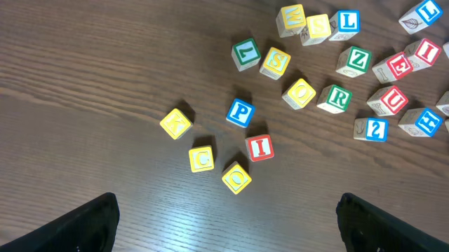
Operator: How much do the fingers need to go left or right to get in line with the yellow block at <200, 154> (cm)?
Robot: left 3.3
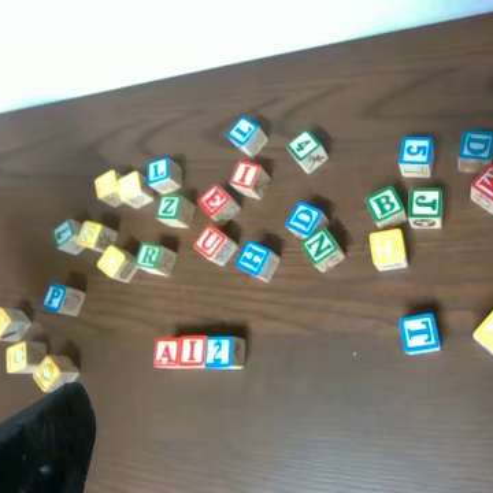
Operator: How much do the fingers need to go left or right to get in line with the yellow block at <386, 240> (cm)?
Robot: right 7.7
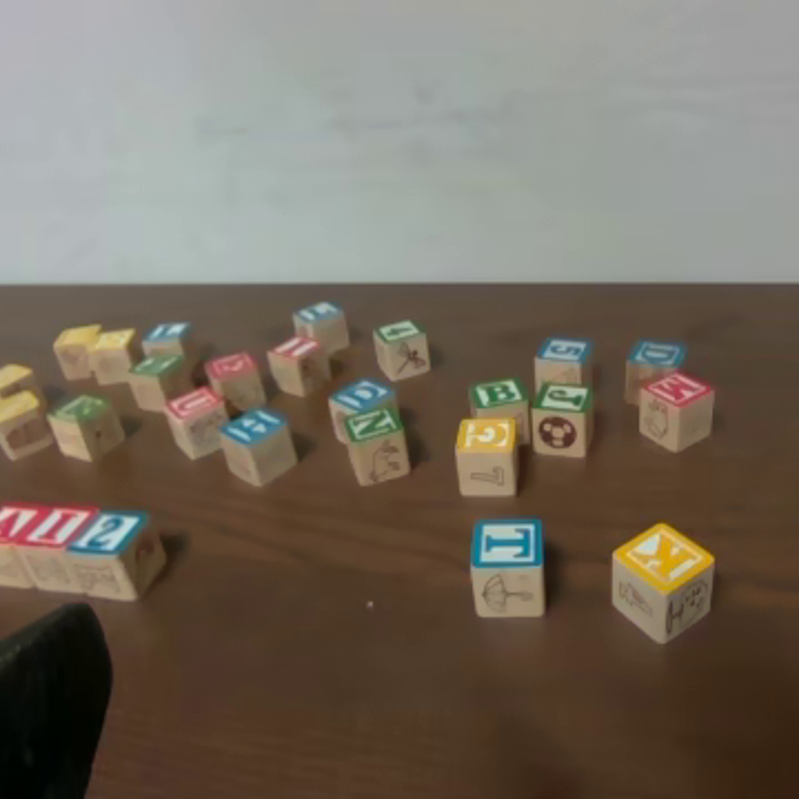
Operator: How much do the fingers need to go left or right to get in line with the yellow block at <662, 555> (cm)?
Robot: right 8.4
